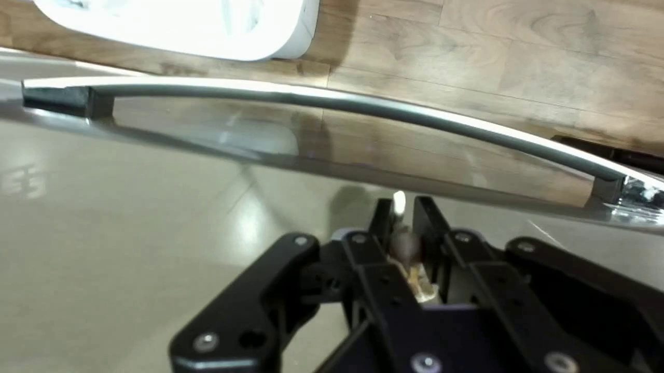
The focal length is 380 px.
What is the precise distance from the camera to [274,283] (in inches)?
4.04

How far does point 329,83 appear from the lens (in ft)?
3.639

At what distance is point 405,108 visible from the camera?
1.016ft

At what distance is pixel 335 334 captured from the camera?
0.805 ft

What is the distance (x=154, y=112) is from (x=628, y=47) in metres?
1.287

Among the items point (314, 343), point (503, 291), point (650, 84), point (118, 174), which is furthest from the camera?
point (650, 84)

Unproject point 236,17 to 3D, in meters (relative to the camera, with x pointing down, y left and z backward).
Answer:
(-0.354, 0.204, -0.792)

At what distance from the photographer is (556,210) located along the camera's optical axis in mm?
235

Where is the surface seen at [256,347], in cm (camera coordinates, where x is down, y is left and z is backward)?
(3.6, 1.8, -8.6)

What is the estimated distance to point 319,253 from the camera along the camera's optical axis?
0.119m

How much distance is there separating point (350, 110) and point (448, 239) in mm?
205

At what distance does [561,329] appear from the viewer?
7.8 cm

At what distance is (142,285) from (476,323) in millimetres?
219

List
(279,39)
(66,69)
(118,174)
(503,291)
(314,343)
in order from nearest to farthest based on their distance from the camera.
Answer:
(503,291) < (118,174) < (314,343) < (279,39) < (66,69)

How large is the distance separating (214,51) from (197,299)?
39.9 cm

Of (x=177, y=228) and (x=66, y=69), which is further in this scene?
(x=66, y=69)

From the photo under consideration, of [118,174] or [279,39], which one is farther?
[279,39]

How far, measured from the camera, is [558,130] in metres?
1.141

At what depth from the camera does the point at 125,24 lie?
0.528 metres

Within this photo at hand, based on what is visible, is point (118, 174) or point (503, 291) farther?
point (118, 174)

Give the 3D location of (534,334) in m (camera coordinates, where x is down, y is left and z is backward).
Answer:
(0.029, -0.040, -0.076)

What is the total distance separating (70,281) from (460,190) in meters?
0.252

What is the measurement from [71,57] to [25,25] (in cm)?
14.5
